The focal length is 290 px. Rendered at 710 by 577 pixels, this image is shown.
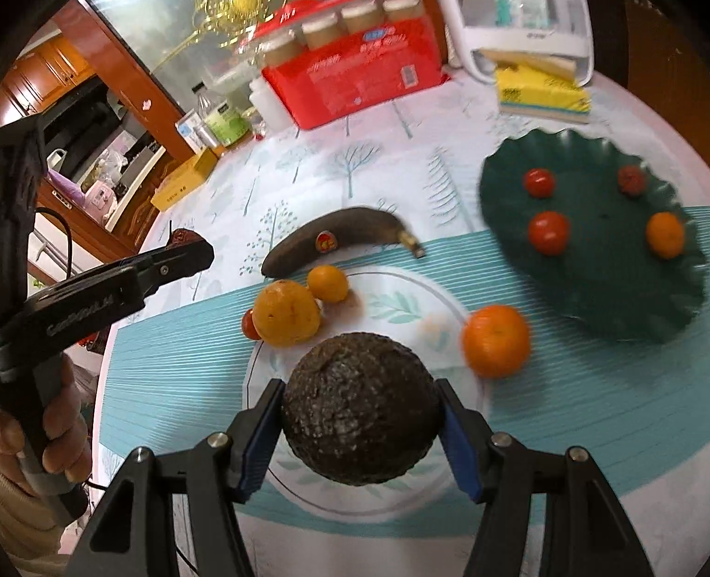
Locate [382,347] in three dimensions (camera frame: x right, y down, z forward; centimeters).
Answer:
(1.0, 2.2, 10.2)

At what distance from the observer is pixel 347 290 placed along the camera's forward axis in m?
0.23

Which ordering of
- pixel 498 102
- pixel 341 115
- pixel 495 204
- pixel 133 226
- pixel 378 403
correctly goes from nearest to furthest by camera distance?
pixel 378 403, pixel 495 204, pixel 498 102, pixel 341 115, pixel 133 226

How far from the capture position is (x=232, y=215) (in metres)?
0.39

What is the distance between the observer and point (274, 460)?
18.6 cm

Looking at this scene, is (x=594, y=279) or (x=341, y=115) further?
(x=341, y=115)

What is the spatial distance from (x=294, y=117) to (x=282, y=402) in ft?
1.58

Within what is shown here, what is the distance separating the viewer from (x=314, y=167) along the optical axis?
36.8 centimetres

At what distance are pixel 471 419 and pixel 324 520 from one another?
15.0 centimetres

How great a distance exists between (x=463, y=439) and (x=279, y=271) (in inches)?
8.94

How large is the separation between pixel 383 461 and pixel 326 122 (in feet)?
1.64

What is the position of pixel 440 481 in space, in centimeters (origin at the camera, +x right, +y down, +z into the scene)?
(5.4, 12.0, 14.1)

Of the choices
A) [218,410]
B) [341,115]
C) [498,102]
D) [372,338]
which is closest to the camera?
[372,338]

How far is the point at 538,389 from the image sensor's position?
146mm

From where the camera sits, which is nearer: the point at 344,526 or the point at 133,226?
the point at 344,526

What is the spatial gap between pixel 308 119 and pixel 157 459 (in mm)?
504

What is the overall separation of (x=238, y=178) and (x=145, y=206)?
1224mm

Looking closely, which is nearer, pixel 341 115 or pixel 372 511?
pixel 372 511

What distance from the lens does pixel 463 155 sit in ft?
0.91

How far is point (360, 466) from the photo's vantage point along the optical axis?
0.262 ft

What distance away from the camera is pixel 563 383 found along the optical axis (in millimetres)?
140

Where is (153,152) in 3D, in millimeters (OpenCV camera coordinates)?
(-1300, -914, 1338)

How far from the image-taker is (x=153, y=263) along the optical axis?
0.370ft
